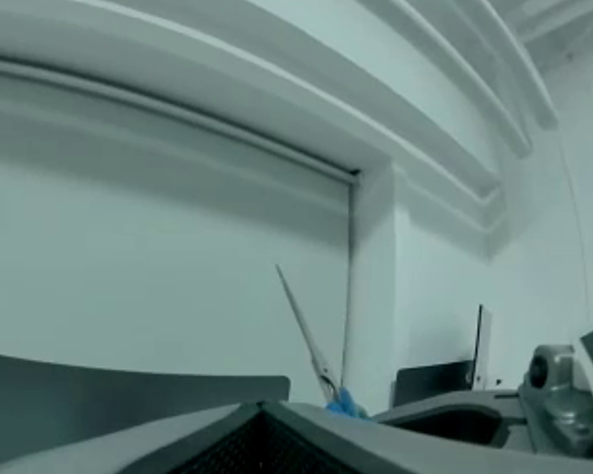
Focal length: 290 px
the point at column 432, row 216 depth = 135.0 cm
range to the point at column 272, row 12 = 82.5 cm
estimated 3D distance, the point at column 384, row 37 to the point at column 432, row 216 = 87.6 cm
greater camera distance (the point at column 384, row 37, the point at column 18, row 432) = the point at column 384, row 37
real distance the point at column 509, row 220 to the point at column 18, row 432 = 235.6 cm
